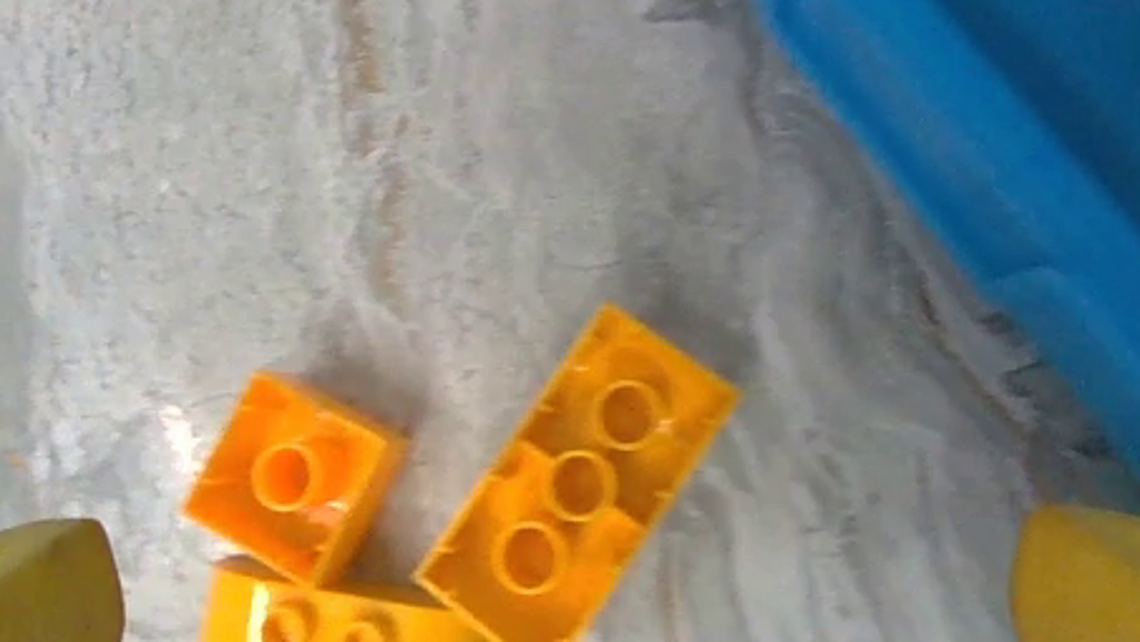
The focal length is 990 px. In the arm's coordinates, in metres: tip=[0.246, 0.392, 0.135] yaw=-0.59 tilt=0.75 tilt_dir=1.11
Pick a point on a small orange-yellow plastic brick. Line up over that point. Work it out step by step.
Small orange-yellow plastic brick: pixel (534, 555)
Spot straight below the gripper: (629, 530)
Gap right in the image ≈ -0.017 m
Gap up in the image ≈ -0.004 m
Image right, in the arm's axes = (cos(yaw), sin(yaw)) = (cos(-0.59), sin(-0.59)) = (0.831, -0.556)
Image up, in the arm's axes = (-sin(yaw), cos(yaw)) = (0.556, 0.831)
Move = gap right × image right + gap up × image up = -0.017 × (0.831, -0.556) + (-0.004) × (0.556, 0.831) = (-0.016, 0.006) m
New position = tip + move = (0.246, 0.392) + (-0.016, 0.006) = (0.230, 0.398) m
Length of the move = √((-0.016)² + 0.006²) = 0.017 m
Already lined up (within 0.02 m)? 0.017 < 0.02, so yes
